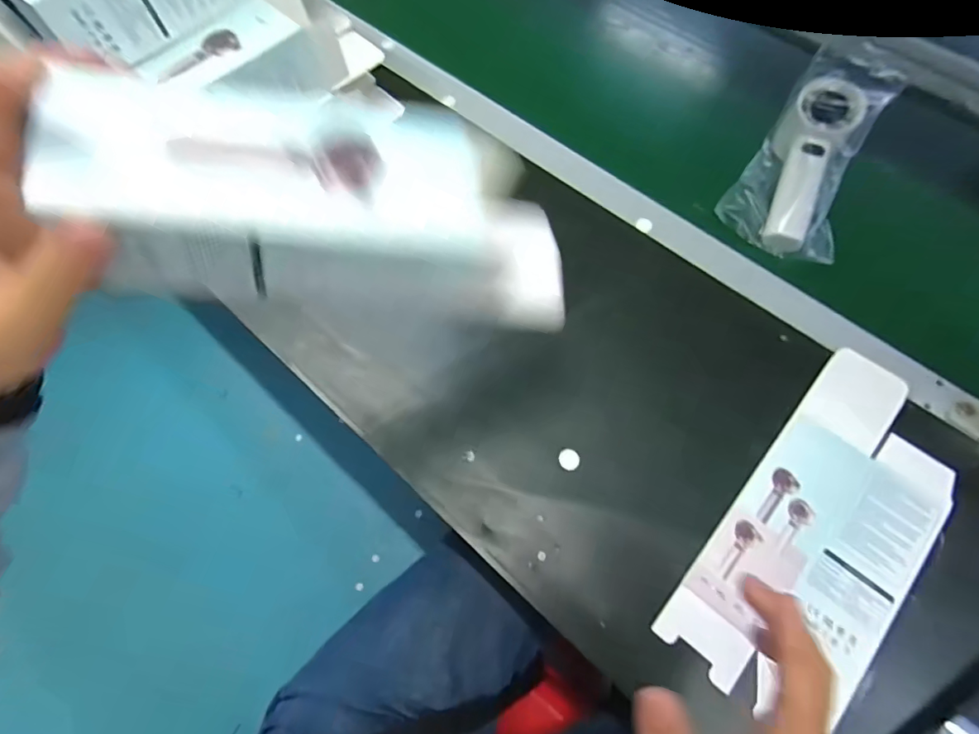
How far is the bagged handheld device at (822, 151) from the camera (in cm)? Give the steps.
Opposite edges: (884, 54), (757, 248)
Actual size ≈ 21.4 cm
Size in pixels = √((884 − 757)² + (248 − 54)²) = 232 px
Focal length ≈ 500 px
Depth = focal length × actual size / size in pixels = 500 × 21.4 / 232 = 46.1 cm
